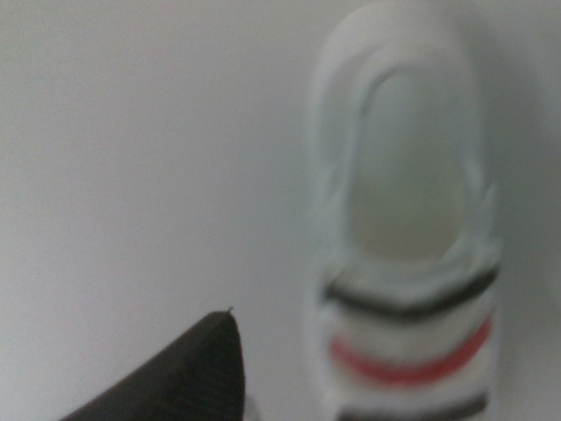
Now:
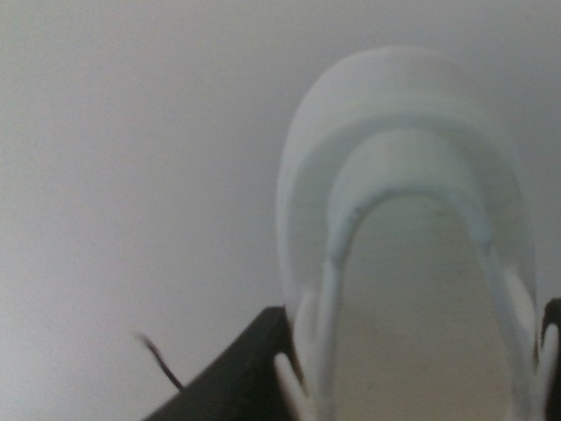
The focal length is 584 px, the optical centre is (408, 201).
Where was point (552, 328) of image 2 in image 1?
on the gripper
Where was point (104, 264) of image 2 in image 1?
hidden
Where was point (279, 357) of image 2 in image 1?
on the gripper
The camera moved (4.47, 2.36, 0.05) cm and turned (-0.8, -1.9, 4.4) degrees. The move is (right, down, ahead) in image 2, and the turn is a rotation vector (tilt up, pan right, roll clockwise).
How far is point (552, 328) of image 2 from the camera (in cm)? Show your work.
Match in image 1: it moves with the camera, so can't triangulate
Estimated depth ≈ 10.8 cm
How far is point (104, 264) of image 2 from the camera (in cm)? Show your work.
Match in image 1: hidden, so can't triangulate
Estimated depth ≈ 18.1 cm
